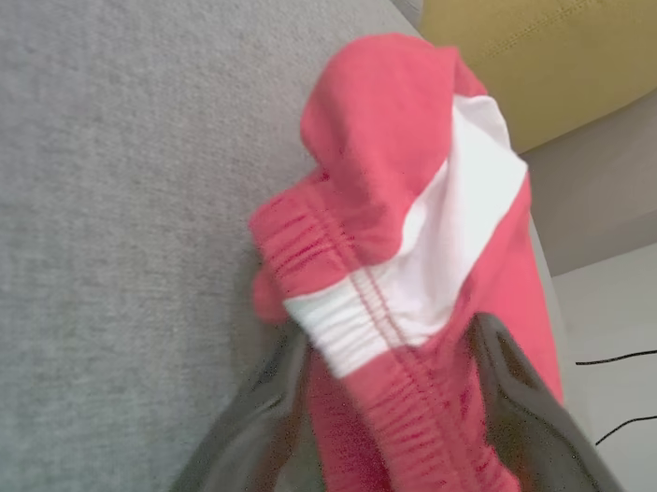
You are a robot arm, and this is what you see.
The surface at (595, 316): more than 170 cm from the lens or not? no
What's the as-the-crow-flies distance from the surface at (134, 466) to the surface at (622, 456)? 98.0 cm
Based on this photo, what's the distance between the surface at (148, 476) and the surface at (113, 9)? 13.0 cm
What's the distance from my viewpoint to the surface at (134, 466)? 10.1 cm
